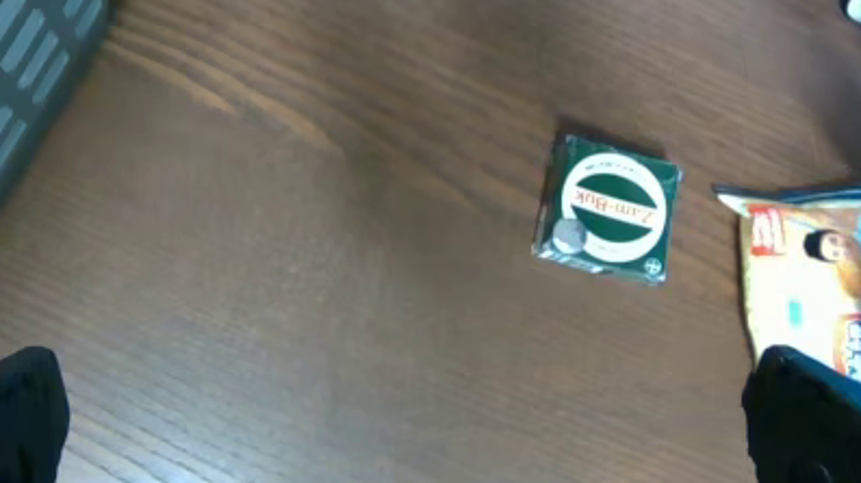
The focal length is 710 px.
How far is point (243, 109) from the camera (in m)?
0.378
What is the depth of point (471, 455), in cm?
34.1
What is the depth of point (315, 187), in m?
0.370
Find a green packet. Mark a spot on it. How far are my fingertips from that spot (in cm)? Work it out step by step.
Where the fingertips would meet: at (393, 389), depth ≈ 9.5 cm
Green packet: at (608, 185), depth ≈ 35.9 cm
Forward = object depth - fingertip depth = 35.9 - 9.5 = 26.4 cm
Right of the fingertips ≈ 10.7 cm
Down from the fingertips ≈ -1.1 cm
Total distance = sqrt(forward^2 + right^2 + down^2) = sqrt(26.4^2 + 10.7^2 + (-1.1)^2) = 28.5 cm
